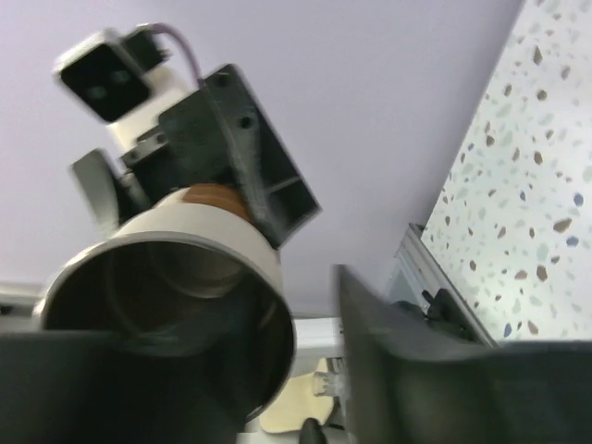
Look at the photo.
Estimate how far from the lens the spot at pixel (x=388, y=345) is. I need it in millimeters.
~66 millimeters
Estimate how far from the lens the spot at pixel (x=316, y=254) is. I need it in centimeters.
~83.5 centimeters
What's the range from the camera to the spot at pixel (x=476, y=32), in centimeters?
~61.9 centimeters
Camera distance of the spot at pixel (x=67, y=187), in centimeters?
~67.7 centimeters
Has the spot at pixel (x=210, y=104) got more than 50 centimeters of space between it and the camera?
no
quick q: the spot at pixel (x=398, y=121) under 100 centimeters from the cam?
yes
